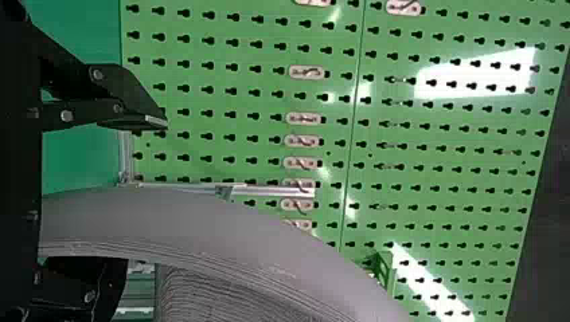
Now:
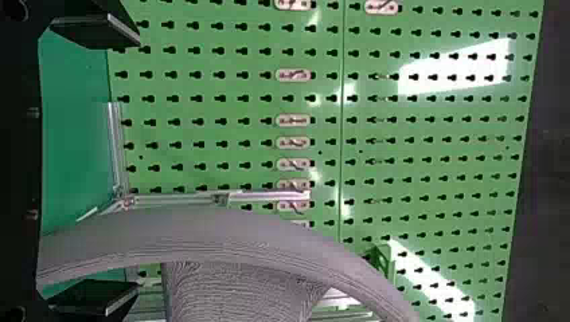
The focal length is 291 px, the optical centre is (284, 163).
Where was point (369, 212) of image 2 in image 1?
[373, 217]
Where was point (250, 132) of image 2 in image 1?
[259, 127]
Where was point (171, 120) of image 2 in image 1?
[180, 109]
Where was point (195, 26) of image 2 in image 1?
[211, 15]
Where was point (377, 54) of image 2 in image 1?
[394, 56]
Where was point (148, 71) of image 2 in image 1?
[161, 59]
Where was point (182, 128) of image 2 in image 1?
[190, 118]
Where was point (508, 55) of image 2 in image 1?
[534, 66]
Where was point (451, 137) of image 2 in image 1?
[465, 147]
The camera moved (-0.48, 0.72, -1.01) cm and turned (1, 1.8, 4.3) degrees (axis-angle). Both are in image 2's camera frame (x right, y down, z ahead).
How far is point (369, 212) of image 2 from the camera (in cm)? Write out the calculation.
Same point in image 1: (373, 217)
Lens distortion: small
Without the rotation = (373, 217) rotated by (-1, -1.8, -4.3) degrees = (367, 215)
Shift in y = 215 - 212 = 3 px, too small to triangulate
Depth by eye ~ 72.7 cm
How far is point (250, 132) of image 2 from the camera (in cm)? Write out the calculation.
Same point in image 1: (259, 127)
Lens distortion: small
Without the rotation = (259, 127) rotated by (-1, -1.8, -4.3) degrees = (247, 134)
Shift in x = 247 - 250 = -3 px, too small to triangulate
Depth by eye ~ 65.5 cm
